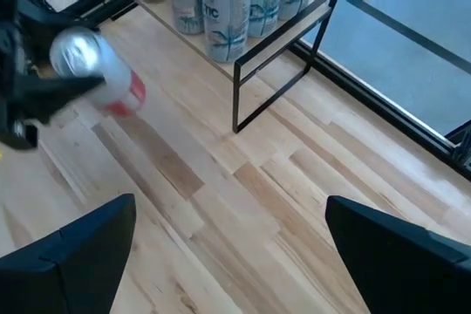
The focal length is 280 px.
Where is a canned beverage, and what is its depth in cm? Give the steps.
Pixel: (82, 55)
Endpoints: (57, 35), (141, 108)
Size in pixels = √((141 − 57)² + (108 − 35)²) = 111 px
True size ≈ 12.1 cm
Depth = focal length × true size ÷ size in pixels = 280 × 12.1 ÷ 111 = 30.5 cm
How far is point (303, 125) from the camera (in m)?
0.52
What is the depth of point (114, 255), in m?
0.09
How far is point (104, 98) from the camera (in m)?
0.31
